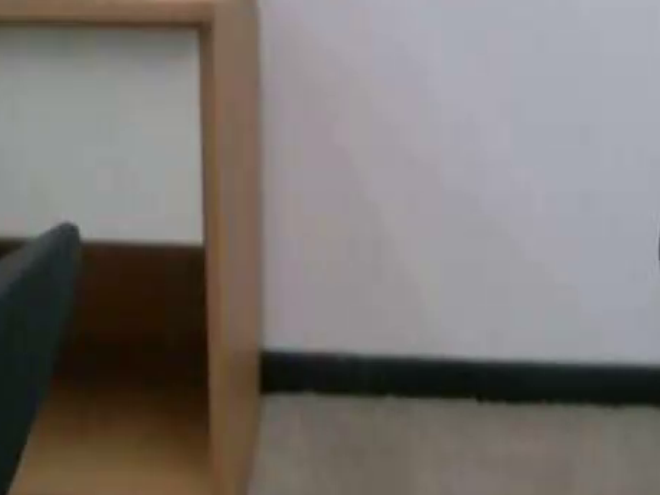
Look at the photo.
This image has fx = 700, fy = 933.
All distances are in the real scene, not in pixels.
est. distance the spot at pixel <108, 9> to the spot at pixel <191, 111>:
9.4 cm
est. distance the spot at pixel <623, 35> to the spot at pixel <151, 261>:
65.9 cm
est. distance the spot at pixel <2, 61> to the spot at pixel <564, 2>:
66.4 cm
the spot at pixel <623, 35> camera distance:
90.2 cm
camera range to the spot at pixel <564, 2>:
89.5 cm
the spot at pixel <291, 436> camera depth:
93.9 cm
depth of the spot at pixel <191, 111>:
60.6 cm
